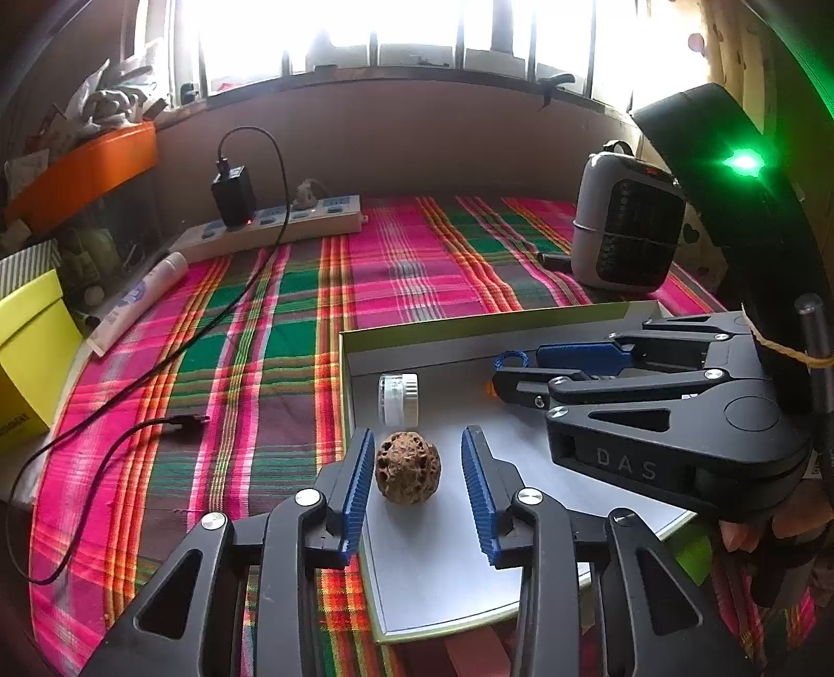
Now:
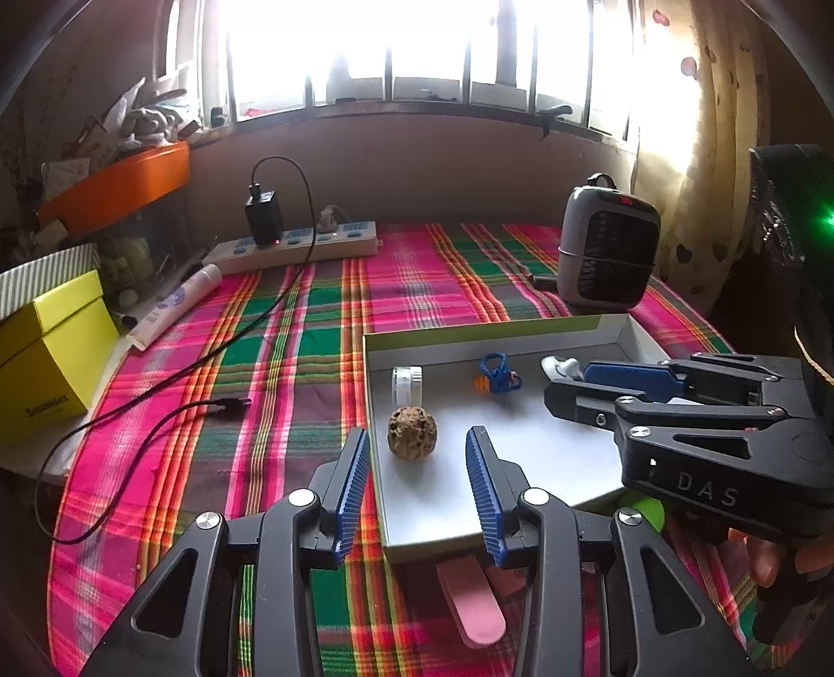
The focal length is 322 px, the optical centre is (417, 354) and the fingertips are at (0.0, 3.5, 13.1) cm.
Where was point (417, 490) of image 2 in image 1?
[415, 544]
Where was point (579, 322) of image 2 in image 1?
[604, 310]
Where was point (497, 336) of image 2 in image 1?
[508, 329]
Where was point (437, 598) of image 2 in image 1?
[446, 672]
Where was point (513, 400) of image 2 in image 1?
[533, 412]
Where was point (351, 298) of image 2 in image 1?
[330, 283]
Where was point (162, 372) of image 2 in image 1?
[119, 381]
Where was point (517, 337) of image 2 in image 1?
[531, 329]
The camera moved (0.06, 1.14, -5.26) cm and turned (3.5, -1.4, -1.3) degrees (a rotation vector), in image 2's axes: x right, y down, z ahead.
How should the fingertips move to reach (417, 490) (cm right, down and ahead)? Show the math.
In image 1: (415, 544)
Lens distortion: too large to triangulate
Depth by eye ≈ 17.1 cm
Right of the camera ≈ 0.0 cm
Down from the camera ≈ 7.7 cm
From the fingertips = (right, down, depth) − fingertips = (0.0, 7.7, 17.1) − (0.0, 3.5, 13.1) = (0.0, 4.2, 4.0) cm
Between the fingers? no
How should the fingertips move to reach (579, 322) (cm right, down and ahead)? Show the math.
In image 1: (604, 310)
Lens distortion: too large to triangulate
Depth by eye ≈ 24.9 cm
Right of the camera ≈ 13.8 cm
Down from the camera ≈ -2.7 cm
From the fingertips = (right, down, depth) − fingertips = (13.8, -2.7, 24.9) − (0.0, 3.5, 13.1) = (13.8, -6.2, 11.8) cm
Between the fingers? no
